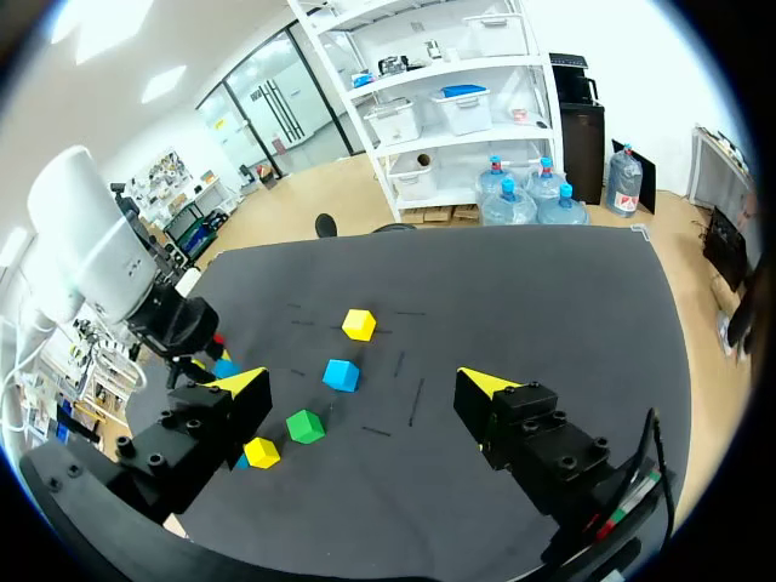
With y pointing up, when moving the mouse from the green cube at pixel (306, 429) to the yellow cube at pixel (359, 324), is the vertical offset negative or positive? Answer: positive
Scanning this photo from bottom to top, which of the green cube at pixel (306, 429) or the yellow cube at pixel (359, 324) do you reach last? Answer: the yellow cube
